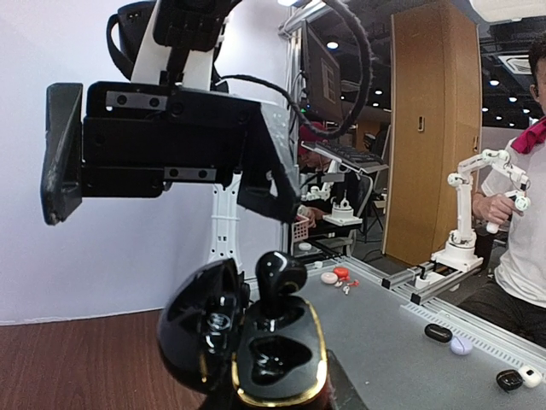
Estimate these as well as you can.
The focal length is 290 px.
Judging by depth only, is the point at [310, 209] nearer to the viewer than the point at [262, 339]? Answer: nope
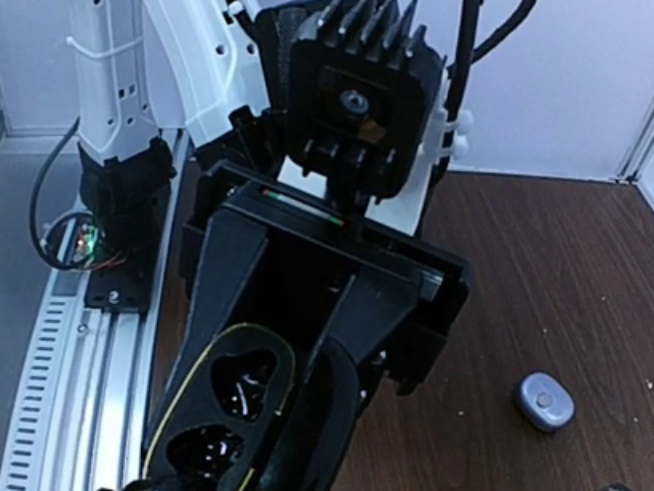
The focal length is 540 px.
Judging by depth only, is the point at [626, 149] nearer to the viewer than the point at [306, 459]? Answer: nope
